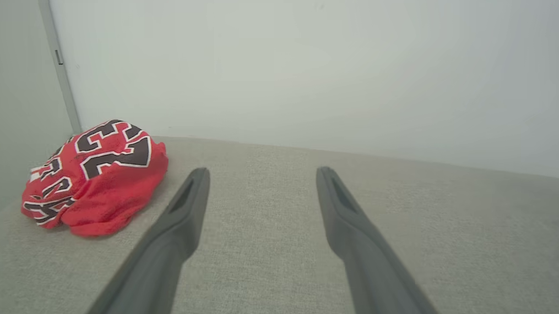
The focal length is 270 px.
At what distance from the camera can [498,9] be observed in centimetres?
54.9

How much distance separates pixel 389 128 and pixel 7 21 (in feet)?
2.882

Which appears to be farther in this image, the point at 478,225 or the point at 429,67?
the point at 429,67

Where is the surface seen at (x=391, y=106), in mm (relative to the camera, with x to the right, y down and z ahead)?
(268, -121, 650)

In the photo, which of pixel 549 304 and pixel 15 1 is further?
pixel 15 1

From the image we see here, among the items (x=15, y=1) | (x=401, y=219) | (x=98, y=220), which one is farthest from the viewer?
(x=15, y=1)

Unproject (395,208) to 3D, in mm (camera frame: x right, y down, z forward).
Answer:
(149, 66, 349)

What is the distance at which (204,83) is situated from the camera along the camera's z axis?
66.6 centimetres

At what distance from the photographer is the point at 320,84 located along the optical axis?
25.32 inches

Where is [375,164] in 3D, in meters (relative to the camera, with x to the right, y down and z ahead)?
(0.165, 0.013, 0.466)

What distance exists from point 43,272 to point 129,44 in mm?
577

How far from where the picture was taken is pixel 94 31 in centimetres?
63.2

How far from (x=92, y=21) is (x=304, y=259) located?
2.401 feet

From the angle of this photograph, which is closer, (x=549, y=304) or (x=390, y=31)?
(x=549, y=304)

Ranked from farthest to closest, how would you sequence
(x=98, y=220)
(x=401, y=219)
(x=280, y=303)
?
(x=401, y=219)
(x=98, y=220)
(x=280, y=303)

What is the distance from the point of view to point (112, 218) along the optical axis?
277 mm

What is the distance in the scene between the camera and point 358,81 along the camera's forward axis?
2.073 feet

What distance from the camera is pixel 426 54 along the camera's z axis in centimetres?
59.7

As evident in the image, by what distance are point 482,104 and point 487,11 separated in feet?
0.664

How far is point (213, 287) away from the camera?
232mm

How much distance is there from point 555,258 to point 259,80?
589 mm

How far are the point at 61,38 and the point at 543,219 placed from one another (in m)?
1.025

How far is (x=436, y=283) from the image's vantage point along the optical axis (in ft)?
0.826
